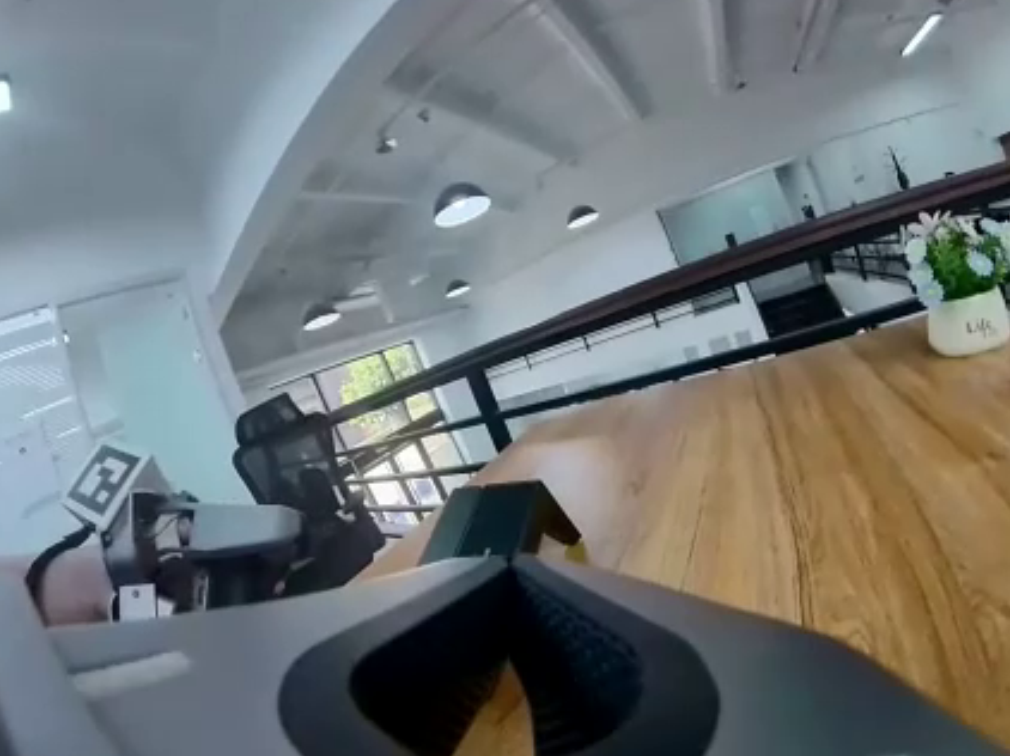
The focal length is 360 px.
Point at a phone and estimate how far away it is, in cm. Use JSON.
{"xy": [496, 520], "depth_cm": 33.4}
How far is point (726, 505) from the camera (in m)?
0.331
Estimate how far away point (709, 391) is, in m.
0.646
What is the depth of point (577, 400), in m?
1.028
